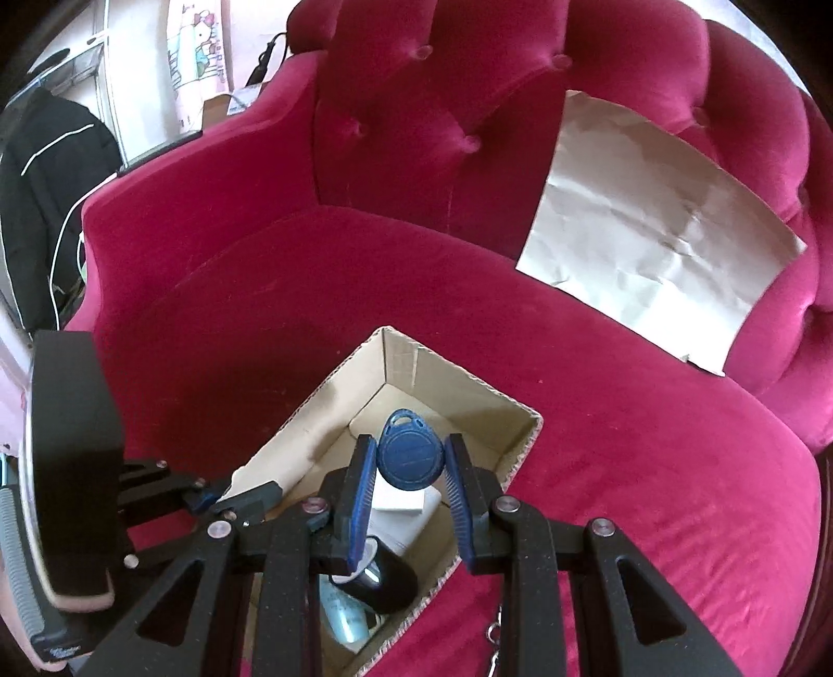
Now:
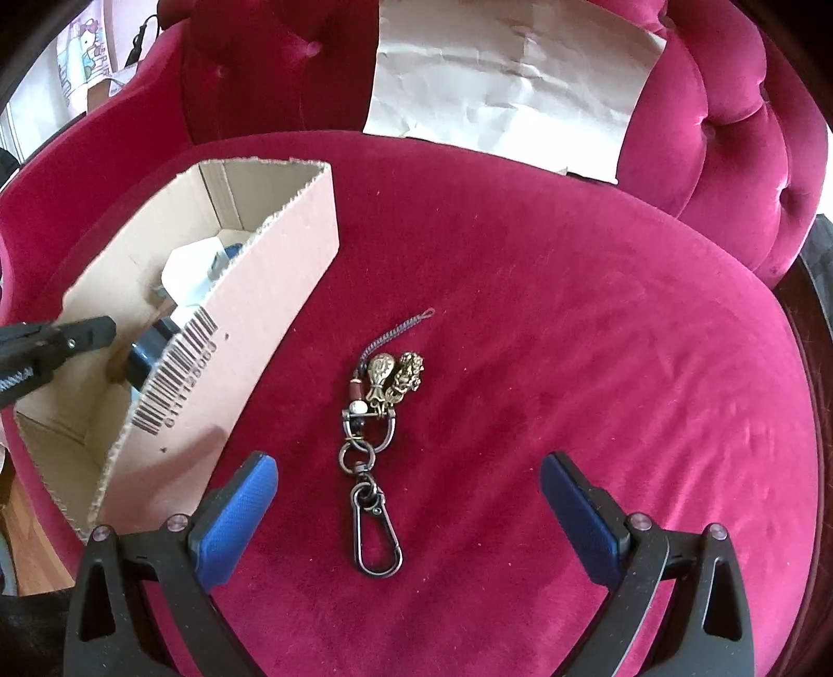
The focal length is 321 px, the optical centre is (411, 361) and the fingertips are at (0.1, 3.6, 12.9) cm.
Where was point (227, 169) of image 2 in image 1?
[421, 354]
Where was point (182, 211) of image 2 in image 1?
[357, 374]
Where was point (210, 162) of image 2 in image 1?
[401, 335]
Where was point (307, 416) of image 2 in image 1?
[468, 603]
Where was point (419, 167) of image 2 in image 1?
[574, 345]
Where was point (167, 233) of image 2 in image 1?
[340, 397]
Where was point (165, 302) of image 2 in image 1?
[325, 457]
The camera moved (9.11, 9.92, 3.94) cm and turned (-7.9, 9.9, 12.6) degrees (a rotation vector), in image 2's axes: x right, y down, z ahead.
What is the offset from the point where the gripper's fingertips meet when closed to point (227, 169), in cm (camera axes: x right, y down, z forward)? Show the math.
In image 1: (421, 354)
Lens distortion: too large to triangulate
Depth by eye ≈ 16.3 cm
Right of the camera ≈ -12.5 cm
Down from the camera ≈ -13.1 cm
Offset = (right, down, depth) - fingertips = (-12.5, -13.1, 16.3) - (0.1, 3.6, 12.9) = (-12.6, -16.7, 3.4) cm
Would closing now pinch that exact spot? no
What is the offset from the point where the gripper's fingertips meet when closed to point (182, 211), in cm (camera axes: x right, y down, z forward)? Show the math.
In image 1: (357, 374)
Lens distortion: too large to triangulate
Depth by eye ≈ 16.9 cm
Right of the camera ≈ -16.4 cm
Down from the camera ≈ -10.8 cm
Offset = (right, down, depth) - fingertips = (-16.4, -10.8, 16.9) - (0.1, 3.6, 12.9) = (-16.5, -14.4, 4.0) cm
Would closing now pinch that exact spot? no
